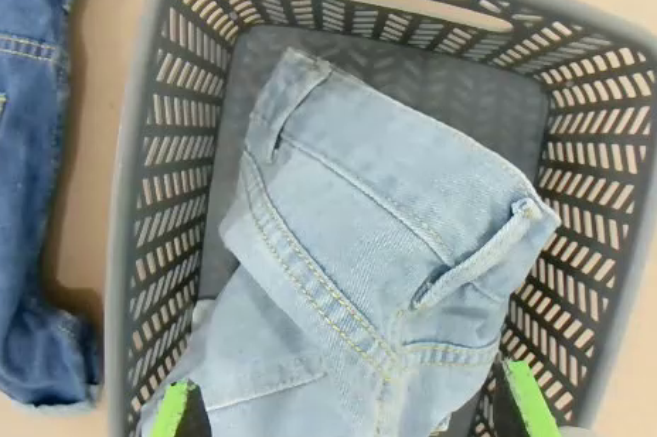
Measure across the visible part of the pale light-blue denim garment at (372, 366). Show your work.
Actual span ≈ 11.8 cm
Opposite edges: (220, 295), (457, 407)
Span in pixels = √((457 − 220)² + (407 − 295)²) = 262 px
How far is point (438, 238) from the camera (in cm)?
17.9
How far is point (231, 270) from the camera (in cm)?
31.8
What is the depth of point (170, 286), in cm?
25.7
